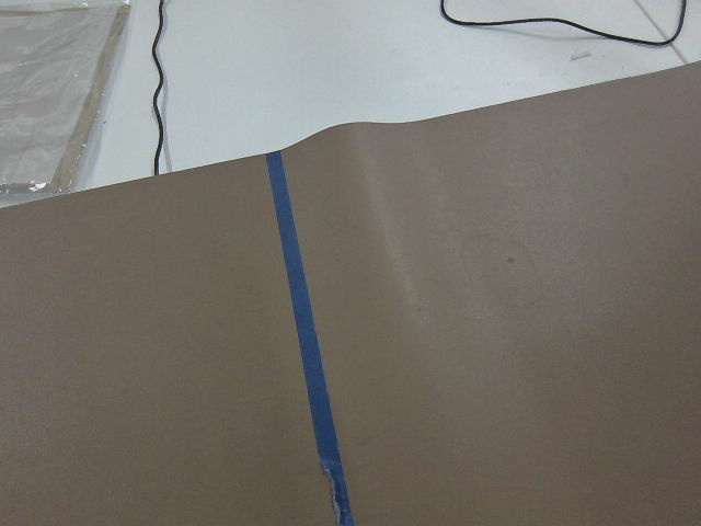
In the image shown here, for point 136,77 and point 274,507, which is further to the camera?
point 136,77

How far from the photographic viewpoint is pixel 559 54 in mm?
519

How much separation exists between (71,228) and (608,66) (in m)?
0.503

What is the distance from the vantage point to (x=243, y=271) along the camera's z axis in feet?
0.978

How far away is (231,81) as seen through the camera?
530 mm

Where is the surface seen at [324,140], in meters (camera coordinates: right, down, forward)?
(-0.018, -0.083, 0.339)

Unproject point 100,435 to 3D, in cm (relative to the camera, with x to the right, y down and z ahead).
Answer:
(-12.7, 8.6, 25.7)

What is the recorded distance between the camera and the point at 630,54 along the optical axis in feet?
1.684

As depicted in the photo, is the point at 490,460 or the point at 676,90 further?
the point at 676,90

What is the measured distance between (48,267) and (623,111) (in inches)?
14.98

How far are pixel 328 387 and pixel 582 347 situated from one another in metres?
0.133

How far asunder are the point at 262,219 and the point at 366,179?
0.070m

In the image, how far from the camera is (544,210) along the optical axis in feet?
1.000

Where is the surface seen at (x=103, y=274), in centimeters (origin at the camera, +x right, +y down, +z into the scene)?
(-14.8, 0.5, 30.4)

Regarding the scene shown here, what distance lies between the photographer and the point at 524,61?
517 millimetres

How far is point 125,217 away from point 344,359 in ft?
0.558

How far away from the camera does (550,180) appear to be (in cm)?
31.5

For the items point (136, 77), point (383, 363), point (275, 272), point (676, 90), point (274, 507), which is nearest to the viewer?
point (274, 507)

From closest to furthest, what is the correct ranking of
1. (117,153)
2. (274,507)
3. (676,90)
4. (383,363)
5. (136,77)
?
1. (274,507)
2. (383,363)
3. (676,90)
4. (117,153)
5. (136,77)

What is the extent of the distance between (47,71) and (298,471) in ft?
1.704

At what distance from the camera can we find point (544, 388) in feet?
0.834

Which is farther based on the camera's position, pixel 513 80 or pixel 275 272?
pixel 513 80

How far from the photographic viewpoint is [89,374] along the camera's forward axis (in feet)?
0.898
